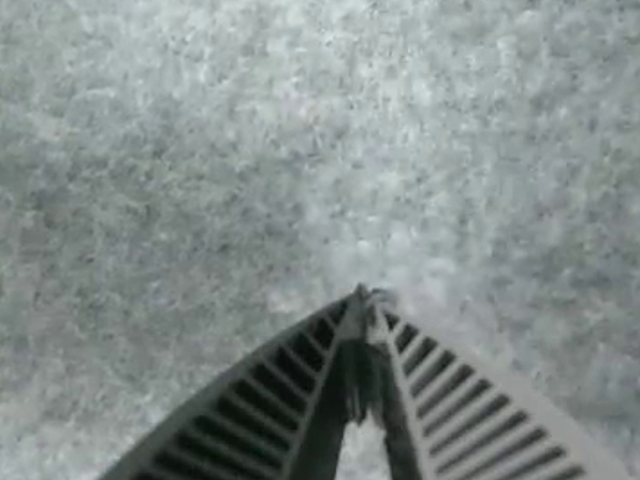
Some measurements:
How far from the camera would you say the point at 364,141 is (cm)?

About 16.1 cm from the camera.

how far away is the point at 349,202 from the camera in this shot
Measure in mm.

Looks like 161 mm.

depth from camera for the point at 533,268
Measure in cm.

The camera is 15.3 cm from the point at 533,268.

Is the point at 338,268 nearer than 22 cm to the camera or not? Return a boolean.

True

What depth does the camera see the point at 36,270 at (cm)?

I'd estimate 17.2 cm.

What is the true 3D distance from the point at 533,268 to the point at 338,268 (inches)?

It comes to 1.5 in.

